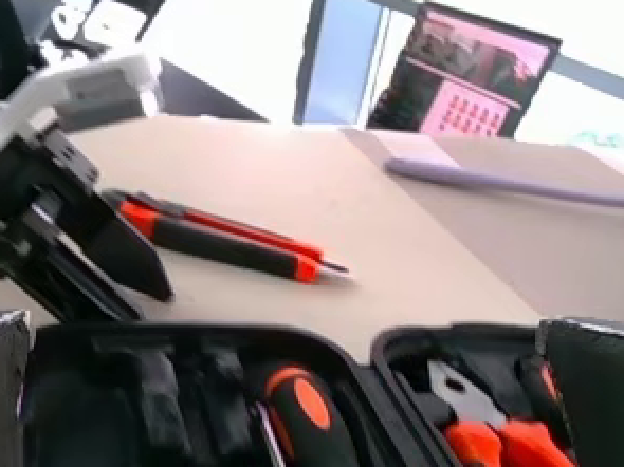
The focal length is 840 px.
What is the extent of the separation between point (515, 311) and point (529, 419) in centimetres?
14.8

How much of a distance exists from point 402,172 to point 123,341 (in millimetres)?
392

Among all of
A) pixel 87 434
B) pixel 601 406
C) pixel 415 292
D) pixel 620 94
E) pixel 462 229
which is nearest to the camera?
pixel 601 406

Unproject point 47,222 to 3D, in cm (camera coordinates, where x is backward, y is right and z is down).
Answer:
(-34.4, -11.0, -0.5)

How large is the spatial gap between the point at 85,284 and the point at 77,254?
0.014 metres

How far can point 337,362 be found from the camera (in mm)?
341

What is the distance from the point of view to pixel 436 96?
118.5cm

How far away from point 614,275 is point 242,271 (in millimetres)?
255

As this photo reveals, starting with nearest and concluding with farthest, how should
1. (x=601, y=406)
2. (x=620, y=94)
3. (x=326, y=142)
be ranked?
(x=601, y=406) < (x=326, y=142) < (x=620, y=94)

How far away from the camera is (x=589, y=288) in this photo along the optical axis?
0.537 m

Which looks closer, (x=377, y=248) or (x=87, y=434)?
(x=87, y=434)

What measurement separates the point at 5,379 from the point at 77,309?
28.0cm

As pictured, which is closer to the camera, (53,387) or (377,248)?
(53,387)

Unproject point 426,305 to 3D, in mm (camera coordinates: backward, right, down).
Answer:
(-465, 63, 40)

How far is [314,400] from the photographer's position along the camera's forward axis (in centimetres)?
31.0

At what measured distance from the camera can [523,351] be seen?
0.387 metres

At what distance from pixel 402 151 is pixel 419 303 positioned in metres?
0.298

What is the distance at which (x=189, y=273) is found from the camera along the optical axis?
44.9cm

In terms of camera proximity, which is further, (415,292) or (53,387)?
(415,292)

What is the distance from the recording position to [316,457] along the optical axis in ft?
0.941

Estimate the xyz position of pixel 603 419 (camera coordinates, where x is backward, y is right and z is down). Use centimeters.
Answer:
(-9.1, 3.1, 2.0)

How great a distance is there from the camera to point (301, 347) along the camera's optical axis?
349 millimetres

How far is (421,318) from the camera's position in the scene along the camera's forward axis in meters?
0.450
